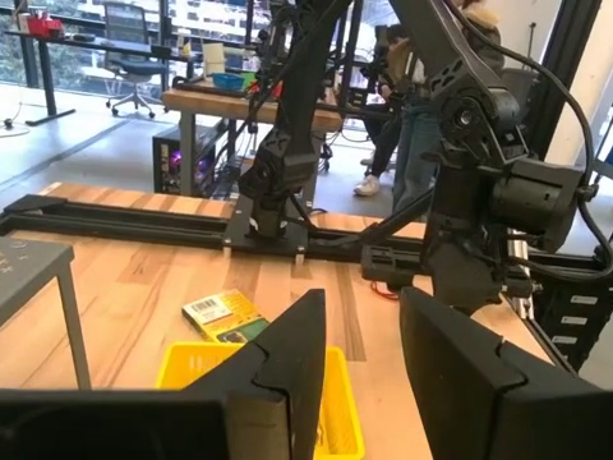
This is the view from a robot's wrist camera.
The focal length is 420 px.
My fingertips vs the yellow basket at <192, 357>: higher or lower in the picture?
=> higher
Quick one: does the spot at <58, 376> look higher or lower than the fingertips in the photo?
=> lower
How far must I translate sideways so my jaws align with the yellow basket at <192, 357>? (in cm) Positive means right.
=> -13.1
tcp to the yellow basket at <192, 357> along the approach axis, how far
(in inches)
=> 8.0
